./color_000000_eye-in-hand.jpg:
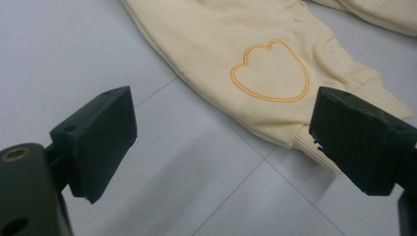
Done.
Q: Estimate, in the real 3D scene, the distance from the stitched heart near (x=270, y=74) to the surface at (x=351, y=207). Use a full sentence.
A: A straight line from the stitched heart near (x=270, y=74) to the surface at (x=351, y=207) would be 10.6 cm long.
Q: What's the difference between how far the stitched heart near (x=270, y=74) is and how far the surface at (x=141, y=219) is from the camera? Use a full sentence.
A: The difference in camera distance, the stitched heart near (x=270, y=74) minus the surface at (x=141, y=219), is 3.8 cm.
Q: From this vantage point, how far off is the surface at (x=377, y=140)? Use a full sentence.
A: The distance from the camera to the surface at (x=377, y=140) is 6.5 cm.
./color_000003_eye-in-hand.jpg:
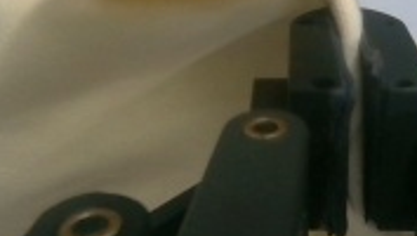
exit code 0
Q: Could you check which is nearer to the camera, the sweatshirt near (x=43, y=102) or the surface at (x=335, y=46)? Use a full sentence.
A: The nearer to the camera, of the sweatshirt near (x=43, y=102) and the surface at (x=335, y=46), is the surface at (x=335, y=46).
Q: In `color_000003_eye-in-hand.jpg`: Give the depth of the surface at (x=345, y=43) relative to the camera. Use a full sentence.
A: Relative to the camera, the surface at (x=345, y=43) sits at a depth of 10.4 cm.
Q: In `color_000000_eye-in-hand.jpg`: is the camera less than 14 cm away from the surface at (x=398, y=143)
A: Yes.
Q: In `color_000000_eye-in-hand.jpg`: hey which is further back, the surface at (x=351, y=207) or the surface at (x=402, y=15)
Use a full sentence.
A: For the surface at (x=351, y=207) versus the surface at (x=402, y=15), the deeper object is the surface at (x=402, y=15).
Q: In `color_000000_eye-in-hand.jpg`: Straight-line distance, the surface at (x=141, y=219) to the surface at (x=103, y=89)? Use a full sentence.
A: The direct distance between the surface at (x=141, y=219) and the surface at (x=103, y=89) works out to 10.1 cm.
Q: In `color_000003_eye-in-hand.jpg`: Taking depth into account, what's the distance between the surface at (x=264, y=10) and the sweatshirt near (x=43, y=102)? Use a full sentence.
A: The 3D distance between the surface at (x=264, y=10) and the sweatshirt near (x=43, y=102) comes to 5.8 cm.
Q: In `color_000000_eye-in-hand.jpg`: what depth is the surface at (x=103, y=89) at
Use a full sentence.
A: In camera coordinates, the surface at (x=103, y=89) has a depth of 16.6 cm.
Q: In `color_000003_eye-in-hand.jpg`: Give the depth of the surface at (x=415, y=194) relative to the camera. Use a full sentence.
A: The surface at (x=415, y=194) lies at roughly 8.7 cm from the camera.
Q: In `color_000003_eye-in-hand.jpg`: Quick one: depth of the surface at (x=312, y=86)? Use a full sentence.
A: Measured from the camera, the surface at (x=312, y=86) is 8.8 cm away.
